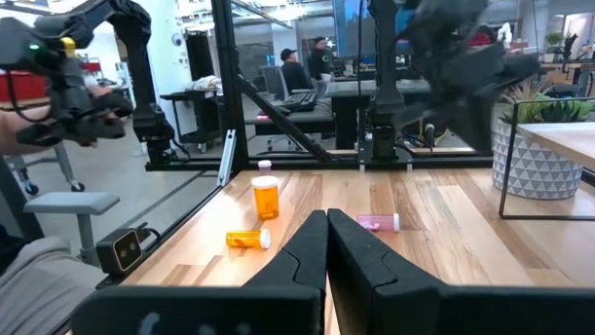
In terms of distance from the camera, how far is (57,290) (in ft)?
1.40

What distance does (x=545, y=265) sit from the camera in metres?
0.38

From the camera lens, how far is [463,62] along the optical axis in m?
0.38

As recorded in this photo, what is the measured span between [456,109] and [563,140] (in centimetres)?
12.1

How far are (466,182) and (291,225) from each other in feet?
1.24

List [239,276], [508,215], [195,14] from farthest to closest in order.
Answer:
[195,14], [508,215], [239,276]

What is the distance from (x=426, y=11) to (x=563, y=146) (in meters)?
0.22

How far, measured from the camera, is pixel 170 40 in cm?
400.8

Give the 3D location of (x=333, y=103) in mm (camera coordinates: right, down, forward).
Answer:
(133, -236, 1172)

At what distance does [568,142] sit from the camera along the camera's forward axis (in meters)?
0.36

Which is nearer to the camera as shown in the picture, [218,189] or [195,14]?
[218,189]

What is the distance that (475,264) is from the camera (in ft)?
1.28

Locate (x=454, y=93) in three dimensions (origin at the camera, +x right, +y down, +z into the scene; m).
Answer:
(0.201, -0.096, 0.405)

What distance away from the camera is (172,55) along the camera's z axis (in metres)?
4.07

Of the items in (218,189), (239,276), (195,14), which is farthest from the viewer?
(195,14)

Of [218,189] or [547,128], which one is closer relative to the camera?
[547,128]

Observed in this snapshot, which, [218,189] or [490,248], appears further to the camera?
[218,189]

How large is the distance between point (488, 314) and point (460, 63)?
421 mm

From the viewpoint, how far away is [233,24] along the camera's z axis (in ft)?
2.40

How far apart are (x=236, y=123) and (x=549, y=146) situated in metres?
0.63

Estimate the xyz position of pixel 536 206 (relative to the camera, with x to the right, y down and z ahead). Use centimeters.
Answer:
(39.5, 6.5, 51.9)

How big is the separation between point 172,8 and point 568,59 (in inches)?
207.91

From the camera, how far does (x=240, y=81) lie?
2.518ft
